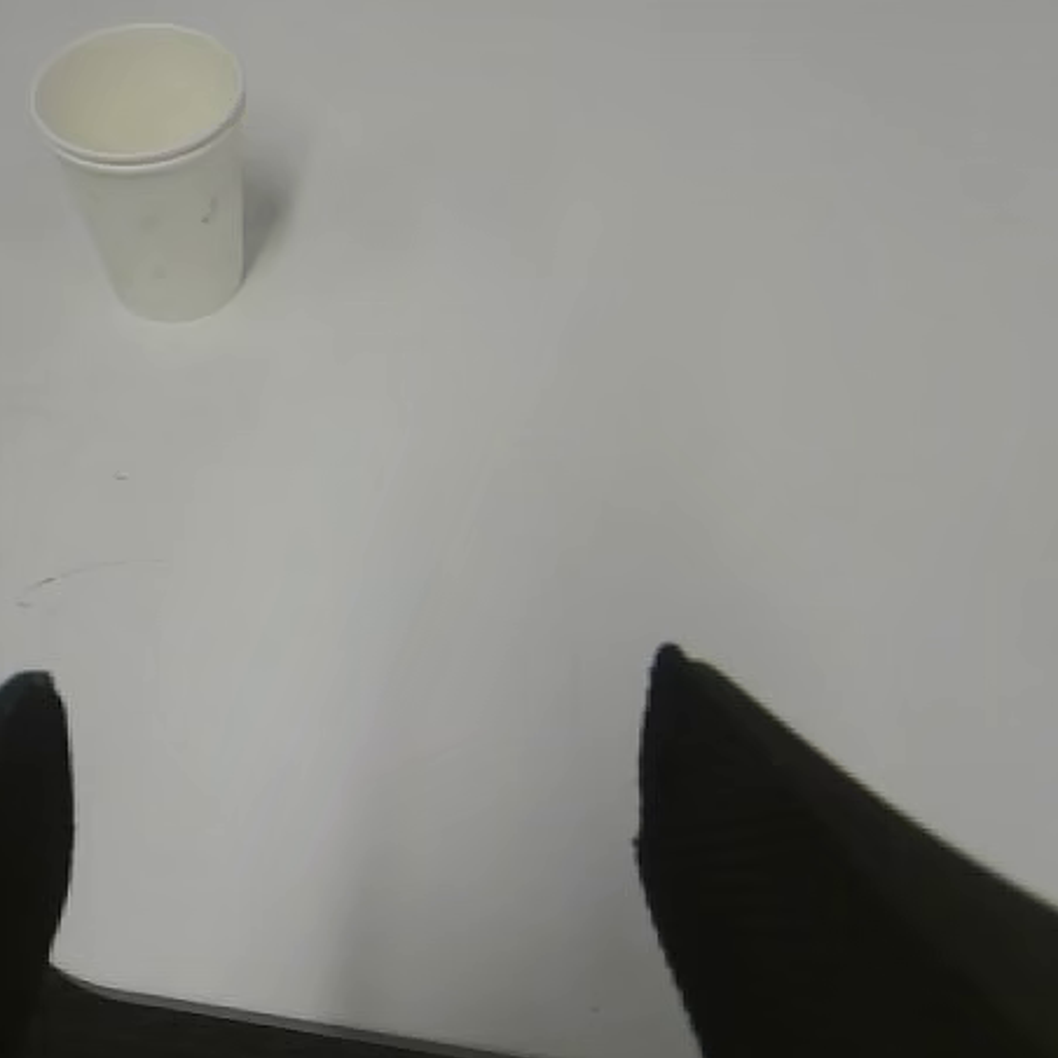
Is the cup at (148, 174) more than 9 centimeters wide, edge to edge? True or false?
false

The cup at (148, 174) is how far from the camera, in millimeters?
384 millimeters

